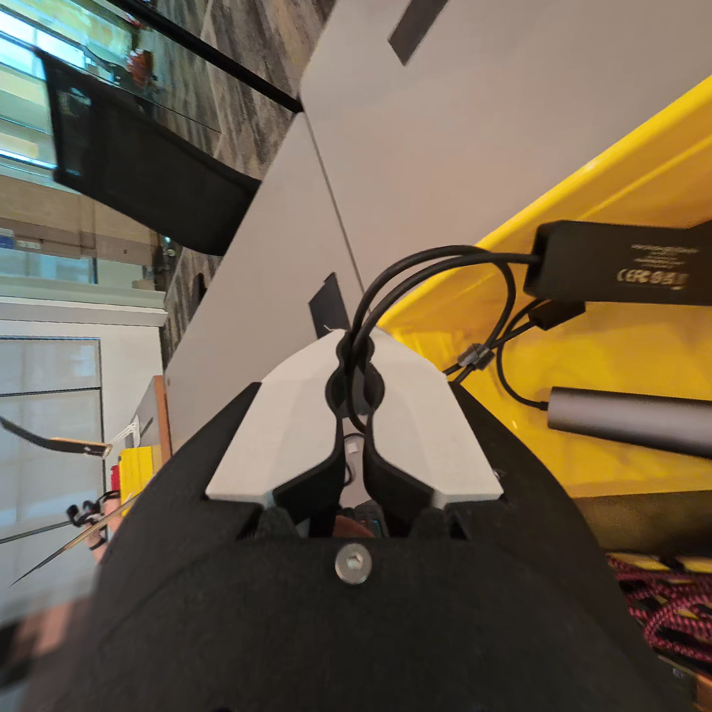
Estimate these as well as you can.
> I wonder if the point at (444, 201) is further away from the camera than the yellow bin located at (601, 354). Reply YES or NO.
YES
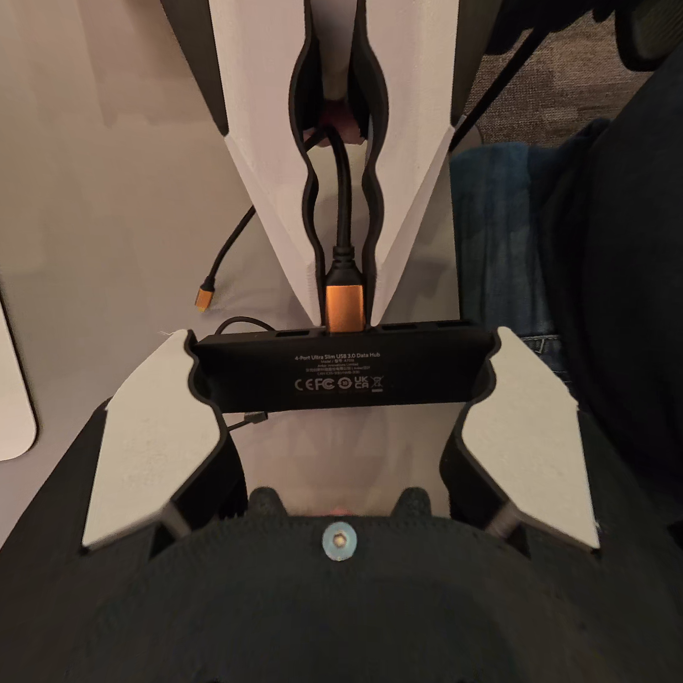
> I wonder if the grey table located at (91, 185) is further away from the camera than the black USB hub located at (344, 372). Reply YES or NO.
YES
